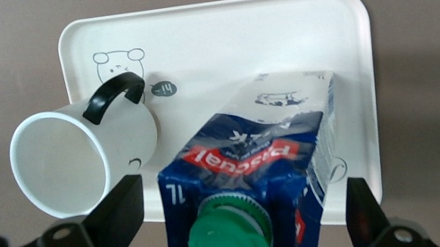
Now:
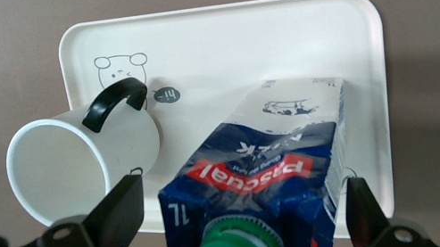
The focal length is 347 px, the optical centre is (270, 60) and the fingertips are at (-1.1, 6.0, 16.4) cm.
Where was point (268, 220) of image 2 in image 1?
[257, 197]
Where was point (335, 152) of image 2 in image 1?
[323, 140]
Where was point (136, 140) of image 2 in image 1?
[134, 132]
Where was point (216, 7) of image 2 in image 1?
[211, 4]
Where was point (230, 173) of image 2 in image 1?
[223, 158]
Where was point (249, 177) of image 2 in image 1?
[240, 161]
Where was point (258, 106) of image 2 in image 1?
[251, 98]
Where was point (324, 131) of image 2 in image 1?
[311, 120]
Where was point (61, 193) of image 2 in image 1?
[63, 184]
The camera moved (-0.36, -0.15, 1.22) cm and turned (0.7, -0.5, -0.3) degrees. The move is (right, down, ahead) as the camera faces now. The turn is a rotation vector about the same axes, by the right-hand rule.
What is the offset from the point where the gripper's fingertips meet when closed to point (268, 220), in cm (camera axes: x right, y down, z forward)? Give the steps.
In image 1: (257, 197)
Lens distortion: small, but the parallax is too slight for a reliable depth
Estimated depth: about 12.2 cm
Right of the camera = (x - centre x) * depth / focal length = (268 - 270) * 12.2 / 347 = -0.1 cm
Down from the camera = (y - centre y) * depth / focal length = (220 - 60) * 12.2 / 347 = 5.6 cm
From the fingertips = (right, down, depth) - fingertips = (-0.1, 5.6, 12.2) - (-1.1, 6.0, 16.4) = (1.0, -0.4, -4.2) cm
Is that point where the fingertips would close? maybe
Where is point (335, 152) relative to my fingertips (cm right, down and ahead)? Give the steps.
In image 1: (323, 140)
Lens distortion: small
With the camera's turn undone = (323, 140) rotated by (-0.7, 0.5, 0.3) degrees = (326, 145)
Disparity in x = 326 - 335 = -9 px, too small to triangulate
Estimated depth: about 17.8 cm
Right of the camera = (x - centre x) * depth / focal length = (335 - 270) * 17.8 / 347 = 3.3 cm
Down from the camera = (y - centre y) * depth / focal length = (152 - 60) * 17.8 / 347 = 4.7 cm
From the fingertips = (right, down, depth) - fingertips = (3.3, 4.7, 17.8) - (-1.1, 6.0, 16.4) = (4.4, -1.3, 1.4) cm
Is that point where the fingertips would close? no
